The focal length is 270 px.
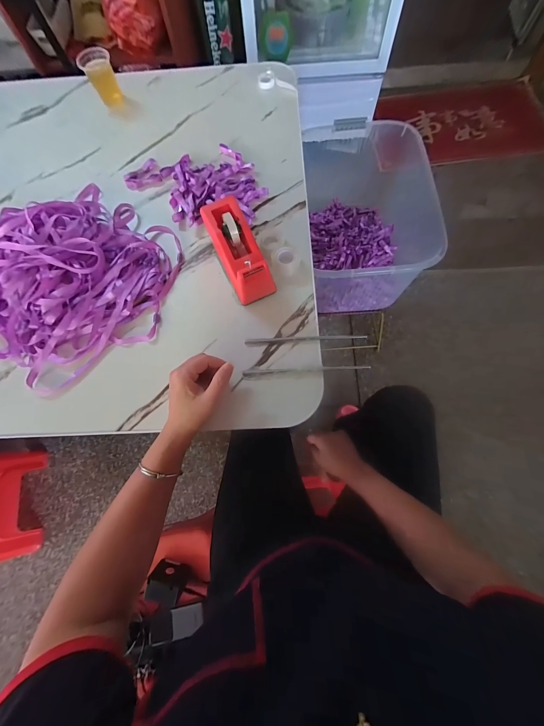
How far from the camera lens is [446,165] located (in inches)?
60.45

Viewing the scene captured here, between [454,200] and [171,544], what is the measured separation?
2.014 m

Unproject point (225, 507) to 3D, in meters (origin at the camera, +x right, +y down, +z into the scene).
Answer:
(-0.088, 0.274, 0.507)

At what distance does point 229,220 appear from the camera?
1.256ft

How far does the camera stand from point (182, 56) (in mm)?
1168

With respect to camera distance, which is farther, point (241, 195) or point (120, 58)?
point (120, 58)

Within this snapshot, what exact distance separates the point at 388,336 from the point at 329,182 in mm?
934

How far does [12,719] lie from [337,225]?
109.1 cm

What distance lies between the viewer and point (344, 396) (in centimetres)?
112.5

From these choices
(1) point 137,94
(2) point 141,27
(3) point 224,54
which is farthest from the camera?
(3) point 224,54

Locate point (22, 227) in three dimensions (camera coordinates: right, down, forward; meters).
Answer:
(-0.406, -0.221, 0.435)

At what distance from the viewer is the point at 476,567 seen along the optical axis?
1.063ft

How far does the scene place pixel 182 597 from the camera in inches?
24.83

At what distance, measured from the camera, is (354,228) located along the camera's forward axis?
0.888 metres

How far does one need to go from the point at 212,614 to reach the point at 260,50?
1.890 meters

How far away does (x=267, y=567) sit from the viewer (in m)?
0.374

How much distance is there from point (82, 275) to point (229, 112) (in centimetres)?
46.7

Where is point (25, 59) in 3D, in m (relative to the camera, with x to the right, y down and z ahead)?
(-1.210, -1.485, 1.310)

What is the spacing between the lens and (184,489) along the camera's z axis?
3.381 feet

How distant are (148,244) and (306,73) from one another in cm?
150.4

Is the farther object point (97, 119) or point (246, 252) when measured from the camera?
point (97, 119)

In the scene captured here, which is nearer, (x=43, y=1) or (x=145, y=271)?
(x=145, y=271)

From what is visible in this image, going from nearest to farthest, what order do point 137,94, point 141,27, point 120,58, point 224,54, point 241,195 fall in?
1. point 241,195
2. point 137,94
3. point 141,27
4. point 120,58
5. point 224,54
